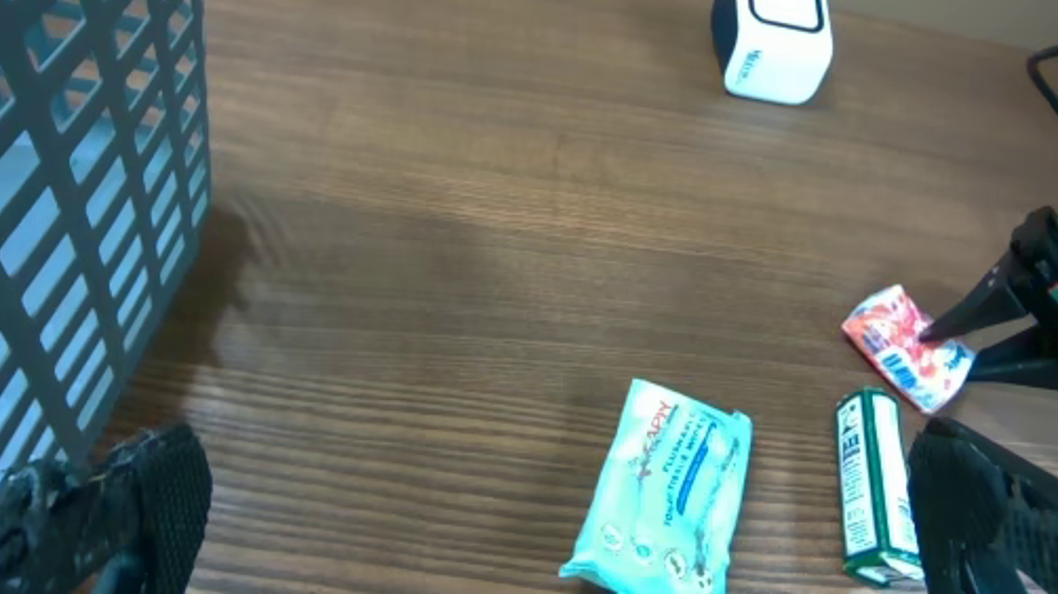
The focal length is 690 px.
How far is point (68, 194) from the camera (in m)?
0.217
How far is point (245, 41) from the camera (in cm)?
51.7
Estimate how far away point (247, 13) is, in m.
0.539
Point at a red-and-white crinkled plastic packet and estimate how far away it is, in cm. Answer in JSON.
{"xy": [924, 369], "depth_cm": 42.1}
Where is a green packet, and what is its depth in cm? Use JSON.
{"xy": [656, 533], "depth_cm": 31.2}
